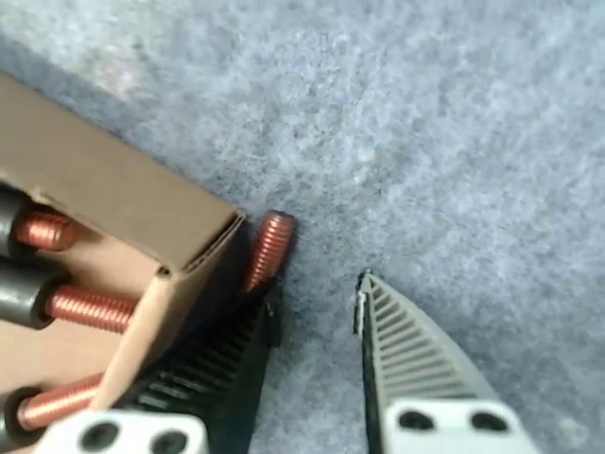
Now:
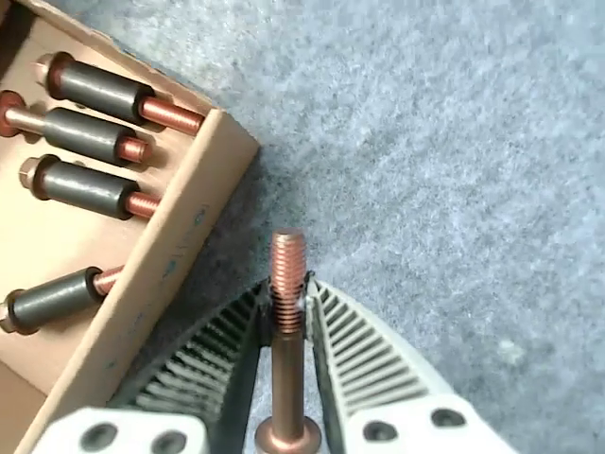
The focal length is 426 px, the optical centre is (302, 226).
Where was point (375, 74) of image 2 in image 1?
[378, 50]
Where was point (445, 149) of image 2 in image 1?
[490, 168]
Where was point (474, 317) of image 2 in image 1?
[523, 388]
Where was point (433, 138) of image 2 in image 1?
[471, 152]
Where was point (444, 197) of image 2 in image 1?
[487, 237]
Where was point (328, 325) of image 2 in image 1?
on the gripper
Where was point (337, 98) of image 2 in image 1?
[317, 96]
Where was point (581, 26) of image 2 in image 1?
out of view
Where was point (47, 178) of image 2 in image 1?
out of view
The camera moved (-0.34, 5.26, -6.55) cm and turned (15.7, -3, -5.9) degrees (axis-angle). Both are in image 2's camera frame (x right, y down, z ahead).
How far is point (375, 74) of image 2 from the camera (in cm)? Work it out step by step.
Same point in image 1: (378, 50)
Lens distortion: small
Without the rotation = (378, 50) rotated by (-15.7, 3, 5.9) degrees = (406, 183)
Disparity in y = 183 - 74 = 109 px
Pixels from centre = 183 - 226 = -43 px
Depth = (focal length * move down - pixels from centre * move ahead) / disparity = (426 * 5.26 - (-43) * (-6.55)) / 109 = (2240.76 - 281.65) / 109 = 1959.11 / 109 = 18.0 cm
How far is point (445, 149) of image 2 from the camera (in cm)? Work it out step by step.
Same point in image 1: (490, 168)
Lens distortion: small
Without the rotation = (490, 168) rotated by (-15.7, 3, 5.9) degrees = (518, 307)
Disparity in y = 307 - 149 = 158 px
Pixels from centre = 307 - 226 = 81 px
Depth = (focal length * move down - pixels from centre * move ahead) / disparity = (426 * 5.26 - 81 * (-6.55)) / 158 = (2240.76 - (-530.55)) / 158 = 2771.31 / 158 = 17.5 cm
